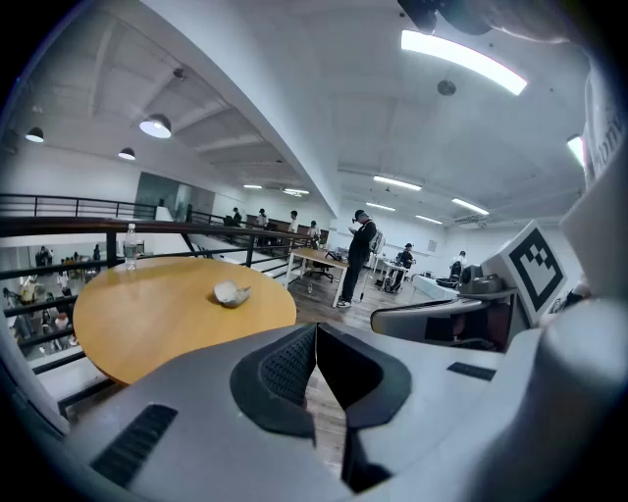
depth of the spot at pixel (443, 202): 181.2 in
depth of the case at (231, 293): 23.5 in
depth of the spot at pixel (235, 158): 194.6 in
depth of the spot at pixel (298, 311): 77.9 in
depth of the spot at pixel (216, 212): 241.1 in
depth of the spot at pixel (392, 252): 228.0 in
